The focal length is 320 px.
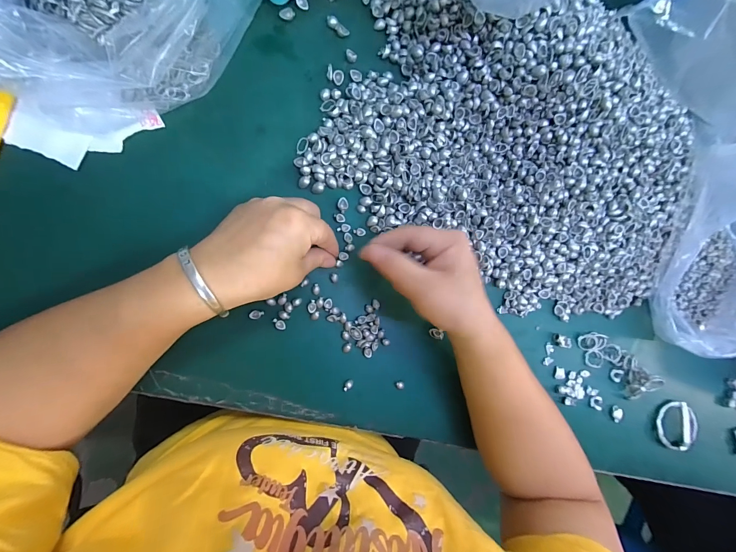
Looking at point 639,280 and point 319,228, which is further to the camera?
point 639,280

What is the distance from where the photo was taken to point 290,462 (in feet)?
0.742

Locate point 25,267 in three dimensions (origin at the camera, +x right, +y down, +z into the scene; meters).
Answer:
(-0.274, -0.007, 0.256)

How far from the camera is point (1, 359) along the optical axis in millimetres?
185

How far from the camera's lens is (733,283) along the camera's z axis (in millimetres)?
407

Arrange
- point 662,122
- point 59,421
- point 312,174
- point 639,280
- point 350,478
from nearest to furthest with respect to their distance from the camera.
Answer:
point 59,421 < point 350,478 < point 312,174 < point 662,122 < point 639,280

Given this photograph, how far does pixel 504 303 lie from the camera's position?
1.158 ft

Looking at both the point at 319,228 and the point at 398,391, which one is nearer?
the point at 319,228

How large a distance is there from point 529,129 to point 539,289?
0.566 feet

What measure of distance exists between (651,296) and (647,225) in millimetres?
93

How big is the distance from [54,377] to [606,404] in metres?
0.515

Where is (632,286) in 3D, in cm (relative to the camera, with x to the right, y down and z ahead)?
(31.7, 1.2, 38.3)

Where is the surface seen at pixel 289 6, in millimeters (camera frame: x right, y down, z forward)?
(-73, -251, 298)

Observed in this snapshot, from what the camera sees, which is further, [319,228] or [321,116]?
[321,116]

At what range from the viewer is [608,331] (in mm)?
385

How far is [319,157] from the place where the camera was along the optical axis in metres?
0.300

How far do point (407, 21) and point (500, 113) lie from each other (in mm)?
132

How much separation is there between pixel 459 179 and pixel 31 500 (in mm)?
385

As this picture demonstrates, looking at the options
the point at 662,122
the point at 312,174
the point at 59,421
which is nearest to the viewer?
the point at 59,421

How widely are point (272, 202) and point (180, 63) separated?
0.157m

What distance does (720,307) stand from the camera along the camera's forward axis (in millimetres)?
410

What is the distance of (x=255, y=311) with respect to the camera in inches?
11.18

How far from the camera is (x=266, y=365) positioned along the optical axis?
0.942 feet
